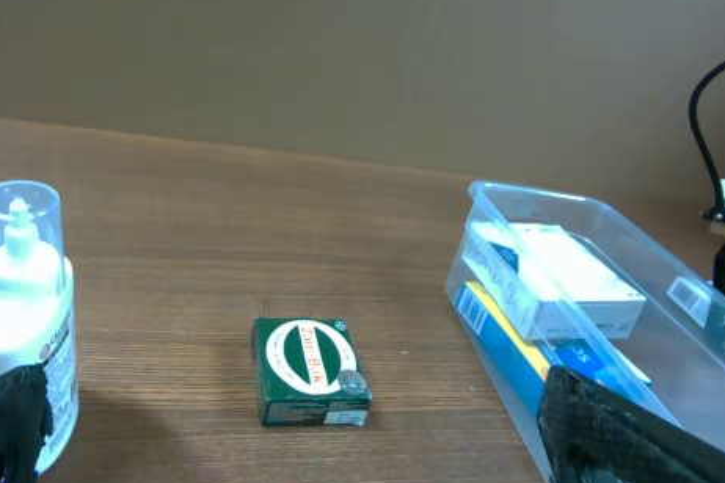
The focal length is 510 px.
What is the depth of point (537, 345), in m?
0.341
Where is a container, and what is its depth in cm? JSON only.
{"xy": [706, 392], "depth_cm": 32.7}
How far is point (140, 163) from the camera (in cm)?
53.4
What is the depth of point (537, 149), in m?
0.694
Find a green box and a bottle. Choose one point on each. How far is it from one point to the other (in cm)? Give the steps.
Green box: at (313, 388), depth: about 28.8 cm
Bottle: at (25, 320), depth: about 19.5 cm
Gap across the image: about 12.7 cm
Depth gap = 28.8 - 19.5 = 9.3 cm
Distance = sqrt(gap across the image^2 + depth gap^2) = sqrt(12.7^2 + 9.3^2) = 15.7 cm
